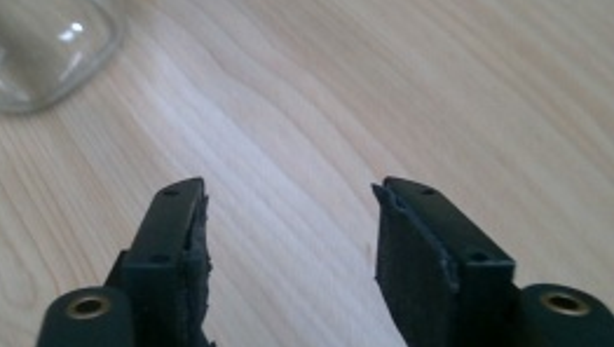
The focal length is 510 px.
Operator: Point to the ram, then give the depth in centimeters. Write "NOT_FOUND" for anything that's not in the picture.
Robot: NOT_FOUND
Operator: For this image, is the camera closer to pixel (212, 301) or not, when compared with pixel (587, 247)?
Robot: yes
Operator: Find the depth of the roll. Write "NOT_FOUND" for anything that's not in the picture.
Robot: NOT_FOUND
Operator: I'd like the distance from the camera to the jar. Write "NOT_FOUND" for anything that's not in the picture.
Robot: 20.0 cm from the camera.
